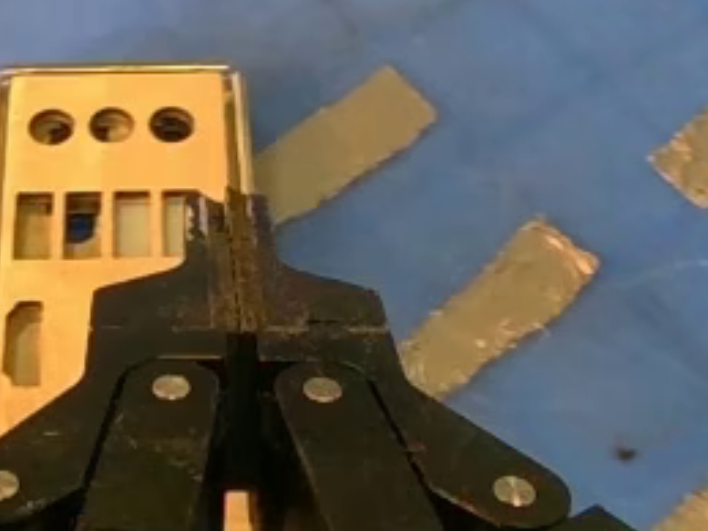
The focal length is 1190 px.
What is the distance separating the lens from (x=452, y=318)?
21.0 cm

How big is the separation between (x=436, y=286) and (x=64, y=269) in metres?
0.065

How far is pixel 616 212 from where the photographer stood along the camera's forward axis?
226 mm

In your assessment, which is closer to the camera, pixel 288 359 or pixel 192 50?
pixel 288 359

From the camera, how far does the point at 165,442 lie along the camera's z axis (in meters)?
0.113

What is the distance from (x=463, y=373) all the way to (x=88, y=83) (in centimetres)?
8.5

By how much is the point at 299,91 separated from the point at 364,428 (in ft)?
0.423

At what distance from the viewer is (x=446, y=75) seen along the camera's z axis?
0.241m

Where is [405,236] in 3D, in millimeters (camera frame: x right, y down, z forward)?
(8, -5, 219)

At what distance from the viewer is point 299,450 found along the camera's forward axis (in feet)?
0.373

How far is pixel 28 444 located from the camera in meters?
0.112

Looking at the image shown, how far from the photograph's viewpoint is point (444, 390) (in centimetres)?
20.3

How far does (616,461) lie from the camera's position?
7.83 inches

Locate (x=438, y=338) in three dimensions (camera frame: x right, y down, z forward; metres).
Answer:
(0.013, 0.012, 0.208)

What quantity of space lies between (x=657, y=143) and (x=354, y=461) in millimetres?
142

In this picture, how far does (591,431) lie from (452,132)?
6.4cm

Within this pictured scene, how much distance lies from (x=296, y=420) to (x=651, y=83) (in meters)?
0.149

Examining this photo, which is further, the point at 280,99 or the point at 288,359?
the point at 280,99

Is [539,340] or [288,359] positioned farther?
[539,340]

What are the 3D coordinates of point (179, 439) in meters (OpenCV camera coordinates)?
(-0.017, 0.017, 0.114)

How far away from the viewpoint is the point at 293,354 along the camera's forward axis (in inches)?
5.25
